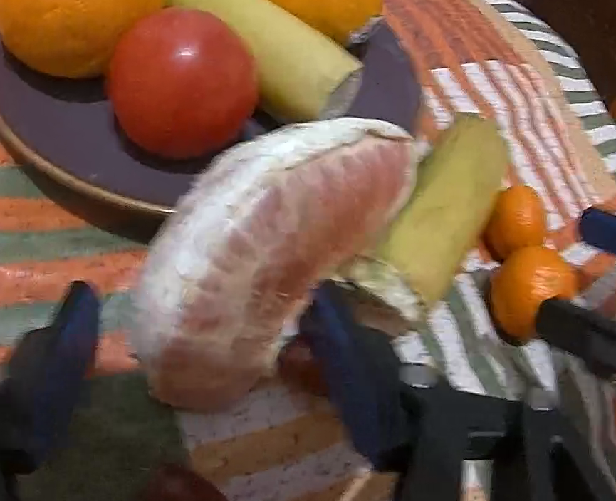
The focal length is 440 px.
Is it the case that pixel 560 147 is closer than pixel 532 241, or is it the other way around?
pixel 532 241

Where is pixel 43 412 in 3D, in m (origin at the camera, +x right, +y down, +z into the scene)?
(-0.048, 0.033, 0.069)

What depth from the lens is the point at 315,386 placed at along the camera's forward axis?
126 mm

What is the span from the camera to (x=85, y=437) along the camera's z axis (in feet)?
0.33

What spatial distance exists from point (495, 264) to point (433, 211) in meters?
0.07

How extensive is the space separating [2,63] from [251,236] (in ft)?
0.39

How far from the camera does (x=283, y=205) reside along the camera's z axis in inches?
3.87

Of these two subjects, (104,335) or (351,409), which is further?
(104,335)

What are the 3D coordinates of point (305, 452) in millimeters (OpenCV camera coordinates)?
(2, 60, 120)

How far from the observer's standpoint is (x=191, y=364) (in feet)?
0.33

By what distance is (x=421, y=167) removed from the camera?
15.4 centimetres

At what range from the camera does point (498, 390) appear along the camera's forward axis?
0.503 ft

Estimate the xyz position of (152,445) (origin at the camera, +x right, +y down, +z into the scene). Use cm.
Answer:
(-3.9, 5.5, 10.6)

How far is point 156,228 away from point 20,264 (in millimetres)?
45

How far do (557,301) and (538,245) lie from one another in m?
0.04

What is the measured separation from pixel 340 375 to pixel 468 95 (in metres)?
0.19

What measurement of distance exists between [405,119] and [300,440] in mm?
124

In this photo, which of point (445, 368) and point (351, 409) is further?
point (445, 368)

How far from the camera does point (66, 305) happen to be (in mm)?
95

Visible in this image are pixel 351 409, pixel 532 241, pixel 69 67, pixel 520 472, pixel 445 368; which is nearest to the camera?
pixel 520 472

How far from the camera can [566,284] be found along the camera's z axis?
155mm

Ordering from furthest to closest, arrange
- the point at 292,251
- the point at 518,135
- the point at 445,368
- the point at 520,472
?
the point at 518,135 → the point at 445,368 → the point at 292,251 → the point at 520,472

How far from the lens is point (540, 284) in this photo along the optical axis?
15.4cm
